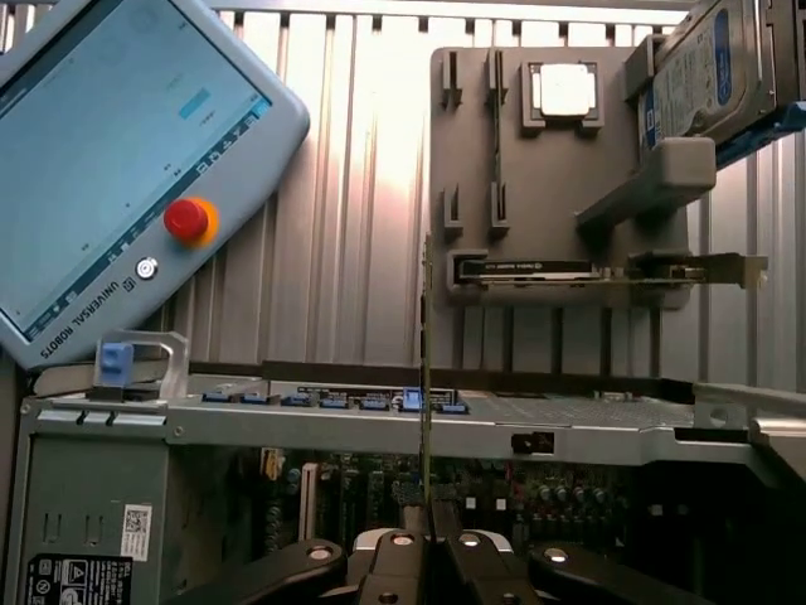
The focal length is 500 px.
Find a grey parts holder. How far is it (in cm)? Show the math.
Pixel: (547, 204)
Edges: (573, 48), (573, 304)
Size in the image = 304 - 48 = 256 px
Physical size ~ 21.4 cm
Depth = focal length * physical size / size in the image = 500 * 21.4 / 256 = 41.8 cm
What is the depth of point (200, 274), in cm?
40.9
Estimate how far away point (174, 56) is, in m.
0.384
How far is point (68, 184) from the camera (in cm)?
38.7
